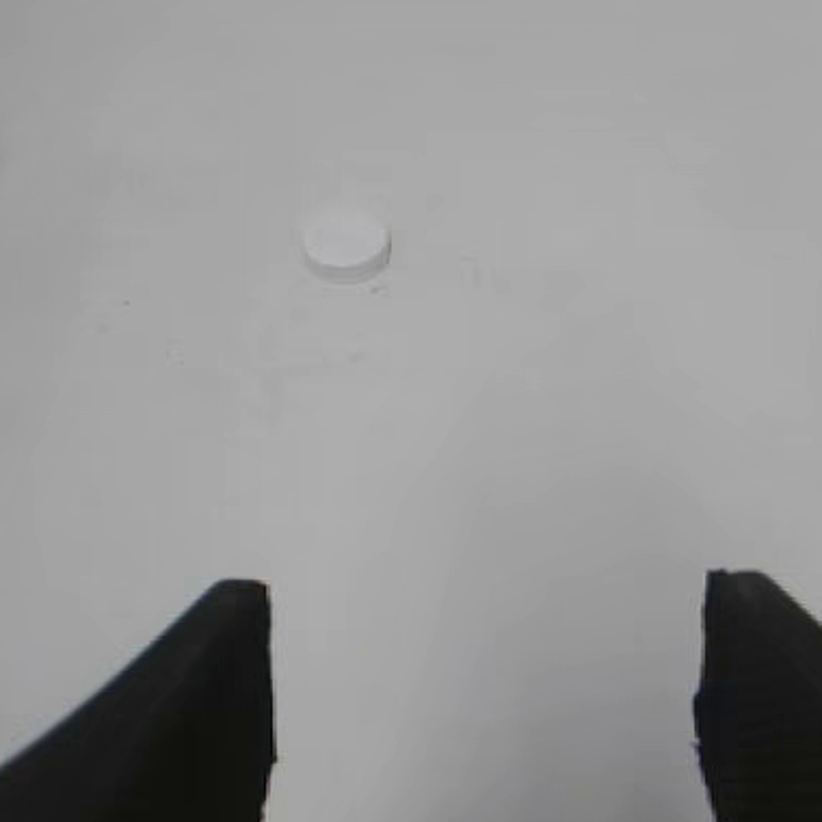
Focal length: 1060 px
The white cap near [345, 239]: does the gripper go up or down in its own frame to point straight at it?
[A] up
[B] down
B

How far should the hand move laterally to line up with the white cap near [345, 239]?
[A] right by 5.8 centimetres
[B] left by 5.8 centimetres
B

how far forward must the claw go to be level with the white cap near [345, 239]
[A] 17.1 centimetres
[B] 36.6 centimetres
B

